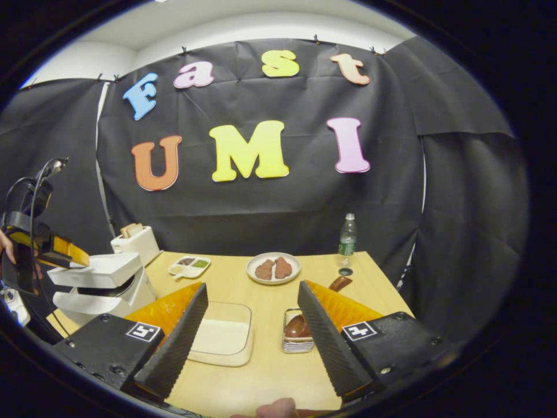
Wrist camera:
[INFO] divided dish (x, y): column 189, row 265
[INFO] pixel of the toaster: column 133, row 239
